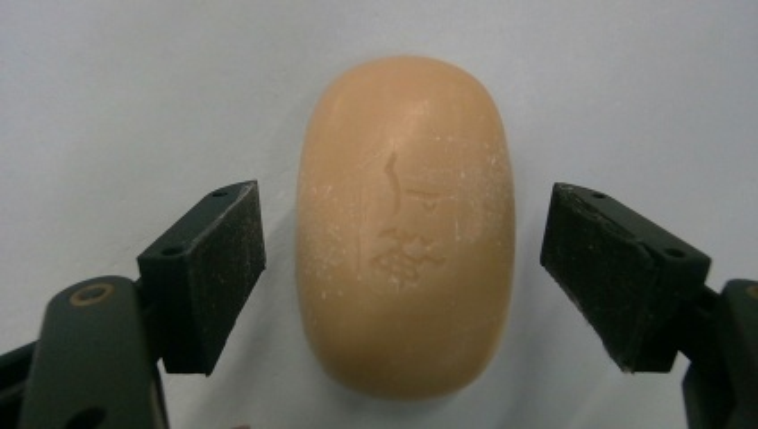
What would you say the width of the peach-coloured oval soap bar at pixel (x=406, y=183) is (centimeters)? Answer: 5.7cm
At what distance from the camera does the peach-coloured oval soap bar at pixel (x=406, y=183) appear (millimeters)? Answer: 96mm
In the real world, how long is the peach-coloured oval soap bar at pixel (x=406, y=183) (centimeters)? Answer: 9.1cm
